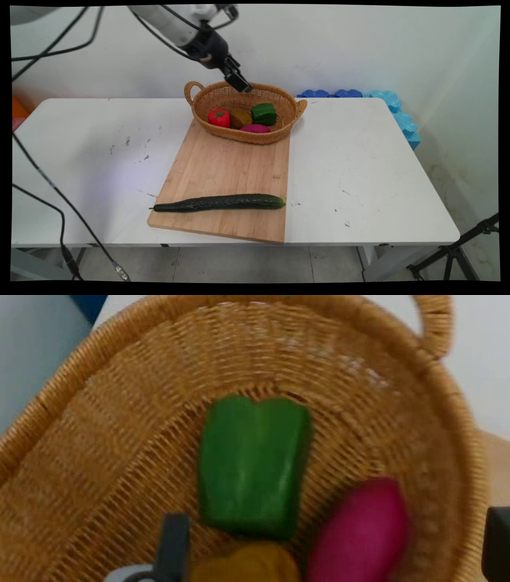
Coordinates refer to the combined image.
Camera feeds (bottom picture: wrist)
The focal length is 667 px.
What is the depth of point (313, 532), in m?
0.425
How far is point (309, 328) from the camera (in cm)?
43.3
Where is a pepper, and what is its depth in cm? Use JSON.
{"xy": [252, 463], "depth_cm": 37.6}
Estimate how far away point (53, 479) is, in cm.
44.1
